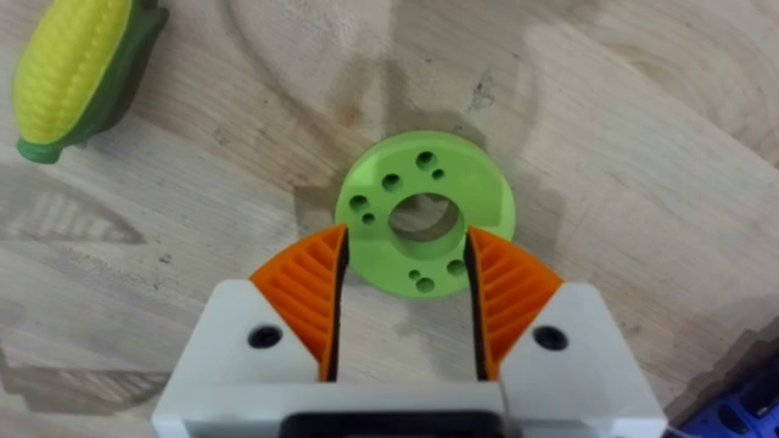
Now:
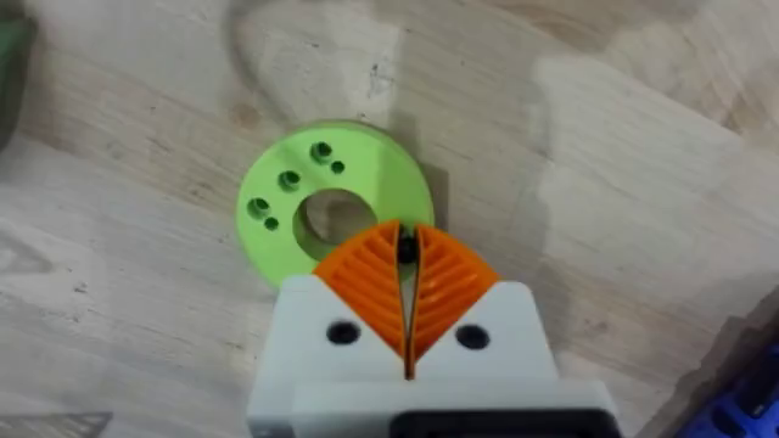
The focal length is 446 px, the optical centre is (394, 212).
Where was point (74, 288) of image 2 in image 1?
[160, 259]
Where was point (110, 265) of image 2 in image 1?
[198, 241]
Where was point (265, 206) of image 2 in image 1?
[364, 202]
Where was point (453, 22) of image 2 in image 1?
[558, 52]
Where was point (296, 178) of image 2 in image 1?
[395, 179]
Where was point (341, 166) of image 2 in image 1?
[441, 173]
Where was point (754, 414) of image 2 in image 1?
[757, 414]
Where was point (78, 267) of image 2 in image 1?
[167, 240]
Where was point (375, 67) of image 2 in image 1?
[479, 86]
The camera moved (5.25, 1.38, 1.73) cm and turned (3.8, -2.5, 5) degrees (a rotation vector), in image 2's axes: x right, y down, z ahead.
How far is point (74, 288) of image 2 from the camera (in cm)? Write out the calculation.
Same point in image 1: (160, 259)
Lens distortion: small
With the camera's turn undone = (160, 259) rotated by (-3.8, 2.5, -5) degrees = (188, 307)
Parallax in x = 188 − 74 = 114 px
Pixels from centre = 188 − 394 = -206 px
Depth = (focal length × move right − pixels from centre × move ahead) / parallax = (446 × 5.25 − (-206) × 1.73) / 114 = (2341.5 − (-356.38)) / 114 = 2697.88 / 114 = 23.7 cm
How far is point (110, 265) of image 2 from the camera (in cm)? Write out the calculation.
Same point in image 1: (198, 241)
Lens distortion: small
With the camera's turn undone = (198, 241) rotated by (-3.8, 2.5, -5) degrees = (224, 286)
Parallax in x = 224 − 110 = 114 px
Pixels from centre = 224 − 394 = -170 px
Depth = (focal length × move right − pixels from centre × move ahead) / parallax = (446 × 5.25 − (-170) × 1.73) / 114 = (2341.5 − (-294.1)) / 114 = 2635.6 / 114 = 23.1 cm
